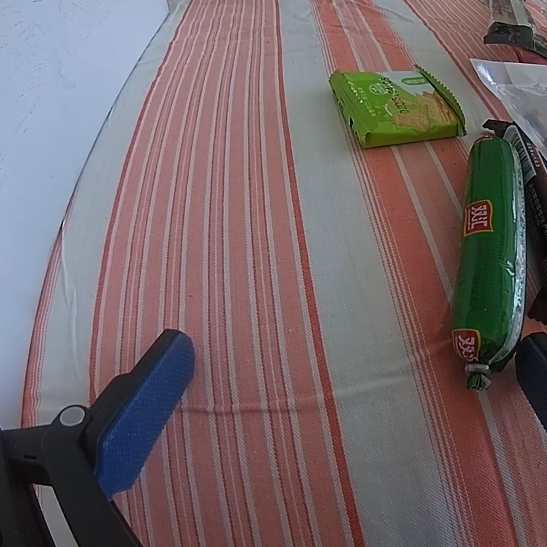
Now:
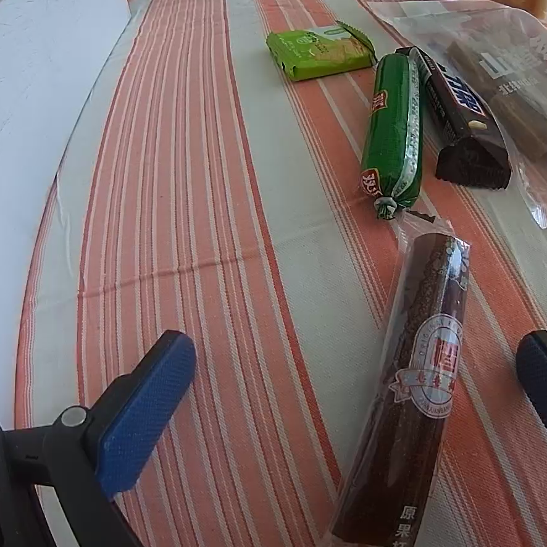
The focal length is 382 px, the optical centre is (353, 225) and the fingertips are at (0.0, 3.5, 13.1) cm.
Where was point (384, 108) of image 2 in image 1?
[488, 232]
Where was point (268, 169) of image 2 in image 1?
[330, 281]
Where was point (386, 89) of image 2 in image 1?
[491, 199]
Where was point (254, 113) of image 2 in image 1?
[312, 187]
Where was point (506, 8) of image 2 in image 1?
out of view
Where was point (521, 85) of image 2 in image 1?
out of view
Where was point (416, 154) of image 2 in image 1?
[521, 304]
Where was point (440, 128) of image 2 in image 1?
[541, 254]
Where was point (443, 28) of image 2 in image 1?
out of view
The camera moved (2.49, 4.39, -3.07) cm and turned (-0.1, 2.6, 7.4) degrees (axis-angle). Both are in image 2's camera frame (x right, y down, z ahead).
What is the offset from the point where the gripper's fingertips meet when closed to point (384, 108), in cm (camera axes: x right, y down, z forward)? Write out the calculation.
In image 1: (488, 232)
Lens distortion: small
Without the rotation = (488, 232) rotated by (0.1, -2.6, -7.4) degrees = (469, 215)
Parallax in y = 215 - 108 = 107 px
Pixels from centre = 215 - 225 = -10 px
Depth = (focal length * move down - pixels from centre * move ahead) / parallax = (382 * 4.39 - (-10) * (-3.07)) / 107 = (1676.98 - 30.7) / 107 = 1646.28 / 107 = 15.4 cm
Right of the camera: about 1.3 cm
Down from the camera: about -4.9 cm
Offset = (right, down, depth) - fingertips = (1.3, -4.9, 15.4) - (0.0, 3.5, 13.1) = (1.3, -8.4, 2.3) cm
Between the fingers? no
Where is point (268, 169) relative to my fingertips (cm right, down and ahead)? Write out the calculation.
In image 1: (330, 281)
Lens distortion: small
Without the rotation = (330, 281) rotated by (0.1, -2.6, -7.4) degrees = (320, 284)
Parallax in y = 284 - 169 = 115 px
Pixels from centre = 284 - 225 = 59 px
Depth = (focal length * move down - pixels from centre * move ahead) / parallax = (382 * 4.39 - 59 * (-3.07)) / 115 = (1676.98 - (-181.13)) / 115 = 1858.11 / 115 = 16.2 cm
Right of the camera: about -3.7 cm
Down from the camera: about -2.5 cm
Offset = (right, down, depth) - fingertips = (-3.7, -2.5, 16.2) - (0.0, 3.5, 13.1) = (-3.7, -6.0, 3.1) cm
Between the fingers? no
